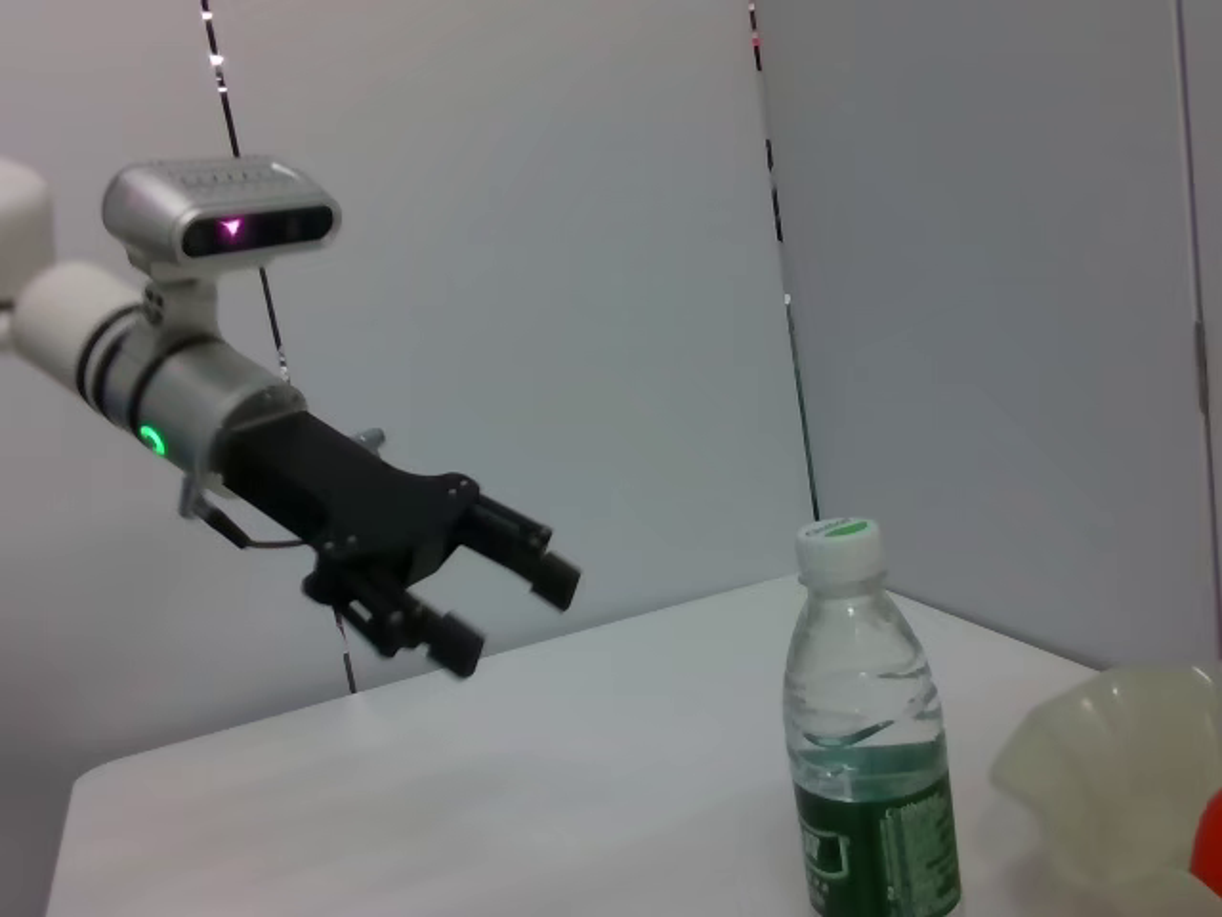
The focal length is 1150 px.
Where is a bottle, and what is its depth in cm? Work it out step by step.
Pixel: (863, 707)
Endpoints: (785, 731), (940, 712)
Span in pixels = √((940 − 785)² + (731 − 712)²) = 156 px
Real span ≈ 5.9 cm
Distance = focal length × real span ÷ span in pixels = 1150 × 5.9 ÷ 156 = 43.5 cm
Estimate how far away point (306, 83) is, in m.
0.81
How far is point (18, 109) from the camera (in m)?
0.76
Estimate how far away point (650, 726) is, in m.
0.73
